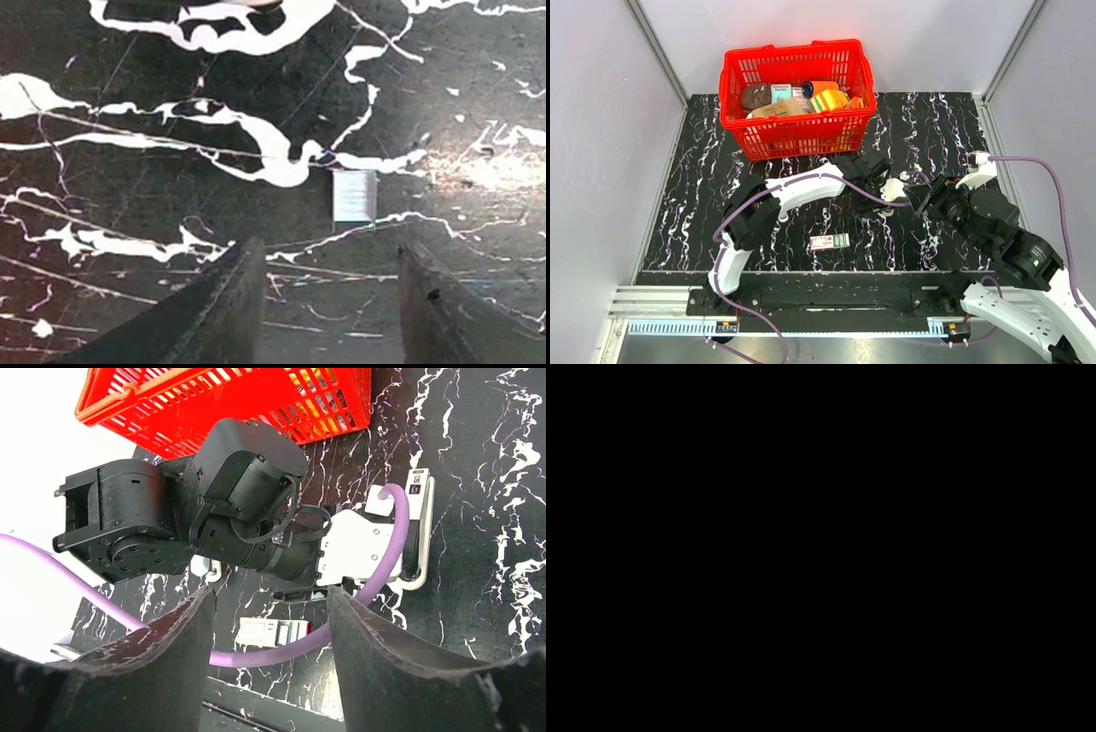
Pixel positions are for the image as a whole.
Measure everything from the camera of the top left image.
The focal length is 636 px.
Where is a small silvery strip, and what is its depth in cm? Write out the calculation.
Location: (354, 195)
Endpoints: (331, 198), (376, 199)
Size in the image = sqrt((376 - 331)^2 + (199 - 198)^2) = 45 px
Actual size: about 1.4 cm
Distance = focal length * actual size / size in the image = 636 * 1.4 / 45 = 19.8 cm
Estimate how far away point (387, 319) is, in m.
0.209
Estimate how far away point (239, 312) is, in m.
0.111
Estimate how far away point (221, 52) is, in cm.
17.6
